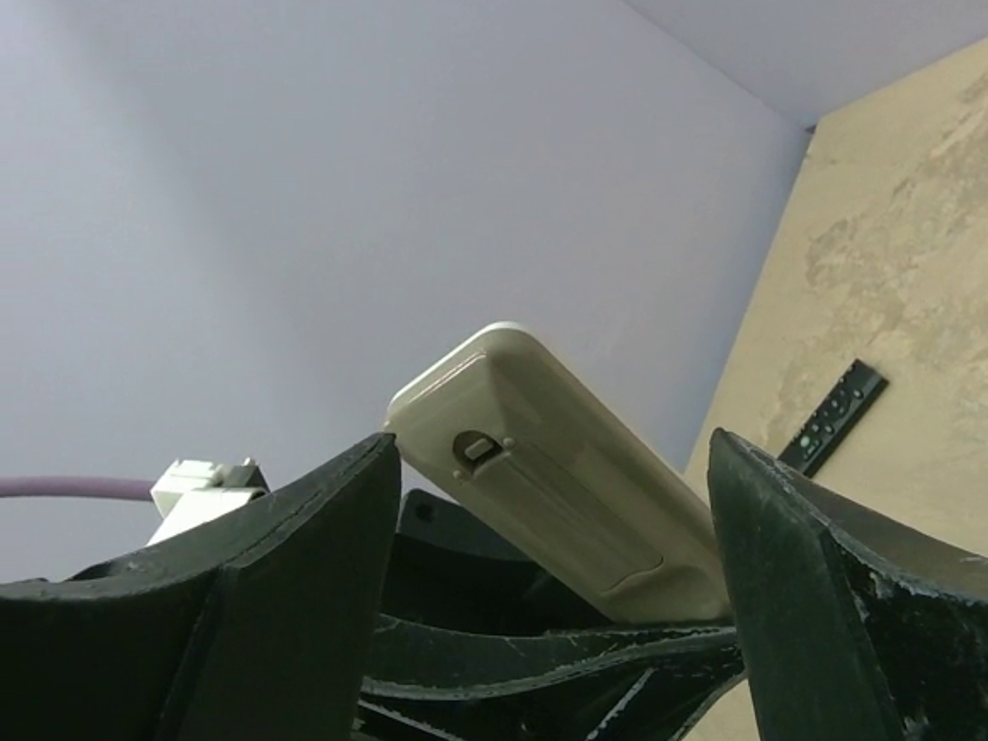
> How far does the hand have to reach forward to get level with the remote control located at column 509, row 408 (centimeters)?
1.0 cm.
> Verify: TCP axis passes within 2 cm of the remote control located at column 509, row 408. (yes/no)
Yes.
